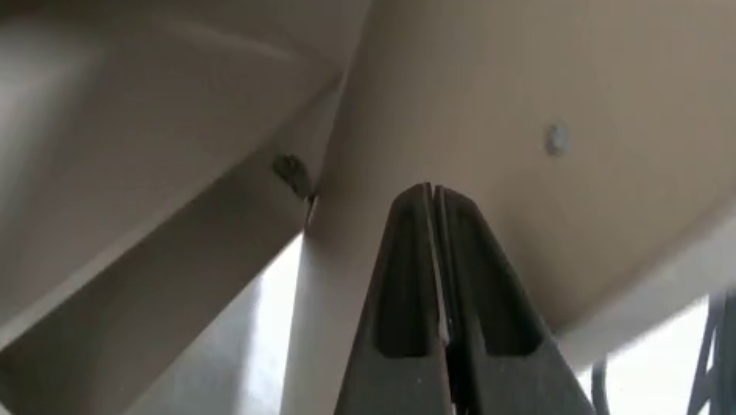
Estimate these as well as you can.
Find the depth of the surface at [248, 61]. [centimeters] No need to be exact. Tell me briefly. Along the camera's viewing axis, the surface at [248, 61] is 49 centimeters out.
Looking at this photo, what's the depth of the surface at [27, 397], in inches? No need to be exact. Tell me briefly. In camera coordinates, the surface at [27, 397] has a depth of 20 inches.
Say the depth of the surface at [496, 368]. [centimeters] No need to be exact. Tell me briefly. In this image, the depth of the surface at [496, 368] is roughly 7 centimeters.
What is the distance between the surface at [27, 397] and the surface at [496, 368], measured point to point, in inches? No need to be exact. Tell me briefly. The surface at [27, 397] and the surface at [496, 368] are 24 inches apart.
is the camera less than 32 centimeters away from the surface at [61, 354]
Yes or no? no
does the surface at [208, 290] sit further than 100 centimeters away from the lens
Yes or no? no
